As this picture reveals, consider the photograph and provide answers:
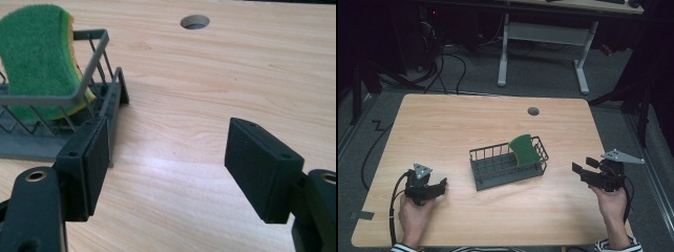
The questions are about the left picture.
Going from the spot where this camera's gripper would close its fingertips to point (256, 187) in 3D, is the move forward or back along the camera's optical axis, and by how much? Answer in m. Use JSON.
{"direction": "back", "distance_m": 0.029}

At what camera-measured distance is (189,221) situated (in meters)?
0.202

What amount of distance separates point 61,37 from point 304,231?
0.695 feet

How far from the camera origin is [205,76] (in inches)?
12.41

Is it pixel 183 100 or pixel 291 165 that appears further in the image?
pixel 183 100

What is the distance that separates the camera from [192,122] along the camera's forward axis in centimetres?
26.8

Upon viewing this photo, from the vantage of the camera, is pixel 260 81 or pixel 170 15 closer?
pixel 260 81

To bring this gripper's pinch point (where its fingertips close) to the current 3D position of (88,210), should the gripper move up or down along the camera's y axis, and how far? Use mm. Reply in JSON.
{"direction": "down", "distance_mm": 22}

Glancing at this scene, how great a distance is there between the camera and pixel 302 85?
0.291 metres

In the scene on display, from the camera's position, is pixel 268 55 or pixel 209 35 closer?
pixel 268 55

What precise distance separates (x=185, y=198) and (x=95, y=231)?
0.086 meters

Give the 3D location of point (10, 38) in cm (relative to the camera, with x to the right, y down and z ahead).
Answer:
(-14.4, -8.0, 19.5)

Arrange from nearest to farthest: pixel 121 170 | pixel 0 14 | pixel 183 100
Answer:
pixel 121 170 → pixel 183 100 → pixel 0 14

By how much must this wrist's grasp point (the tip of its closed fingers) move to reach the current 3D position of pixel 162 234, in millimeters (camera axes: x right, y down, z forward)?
(-4, 87, 83)

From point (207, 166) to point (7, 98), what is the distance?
0.191 meters

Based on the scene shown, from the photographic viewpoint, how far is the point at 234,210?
0.206 metres

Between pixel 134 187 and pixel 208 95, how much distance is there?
14.6 cm

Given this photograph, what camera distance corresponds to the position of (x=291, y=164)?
0.073m

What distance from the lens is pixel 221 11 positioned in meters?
0.417

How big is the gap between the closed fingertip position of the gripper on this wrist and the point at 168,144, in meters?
0.139

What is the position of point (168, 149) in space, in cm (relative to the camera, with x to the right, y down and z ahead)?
(0.0, 2.5, 24.7)

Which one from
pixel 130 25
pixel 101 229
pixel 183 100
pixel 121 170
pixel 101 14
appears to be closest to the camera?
pixel 101 229

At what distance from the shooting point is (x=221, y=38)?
36.7 centimetres

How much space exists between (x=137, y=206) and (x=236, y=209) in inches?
3.49

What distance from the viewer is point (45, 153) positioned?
9.41 inches

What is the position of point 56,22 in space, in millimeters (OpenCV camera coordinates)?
(-99, -92, 193)

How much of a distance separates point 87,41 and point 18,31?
0.693 ft
